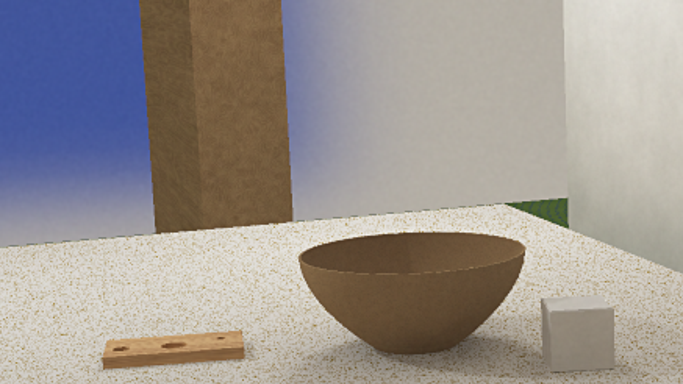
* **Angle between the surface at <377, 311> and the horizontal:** 57°
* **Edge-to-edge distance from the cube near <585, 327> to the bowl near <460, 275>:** 0.026 m
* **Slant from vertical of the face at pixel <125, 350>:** 88°
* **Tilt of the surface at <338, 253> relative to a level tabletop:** 75°
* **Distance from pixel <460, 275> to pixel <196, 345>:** 0.197 m
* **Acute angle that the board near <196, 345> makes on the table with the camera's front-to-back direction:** 85°
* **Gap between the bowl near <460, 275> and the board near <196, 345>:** 0.059 m
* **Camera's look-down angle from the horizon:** 8°
